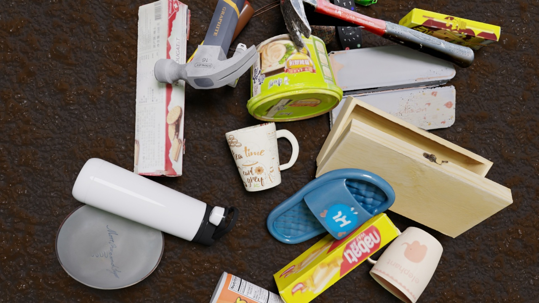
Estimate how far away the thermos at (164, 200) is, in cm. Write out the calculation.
Edges: (78, 175), (230, 231)
True size across the view ≈ 24.5 cm
Size in the image = √((230 − 78)² + (231 − 175)²) = 162 px
Focal length ≈ 390 px
Distance from the camera = focal length × true size ÷ size in the image = 390 × 24.5 ÷ 162 = 59.0 cm
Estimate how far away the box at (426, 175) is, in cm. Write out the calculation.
Edges: (334, 121), (512, 203)
True size across the view ≈ 30.4 cm
Size in the image = √((512 − 334)² + (203 − 121)²) = 196 px
Distance from the camera = focal length × true size ÷ size in the image = 390 × 30.4 ÷ 196 = 60.5 cm
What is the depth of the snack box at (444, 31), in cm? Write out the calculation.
Edges: (400, 19), (498, 41)
True size across the view ≈ 16.9 cm
Size in the image = √((498 − 400)² + (41 − 19)²) = 100 px
Distance from the camera = focal length × true size ÷ size in the image = 390 × 16.9 ÷ 100 = 65.9 cm
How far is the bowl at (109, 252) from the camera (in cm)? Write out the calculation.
Edges: (57, 232), (156, 267)
True size across the view ≈ 16.2 cm
Size in the image = √((156 − 57)² + (267 − 232)²) = 105 px
Distance from the camera = focal length × true size ÷ size in the image = 390 × 16.2 ÷ 105 = 60.2 cm
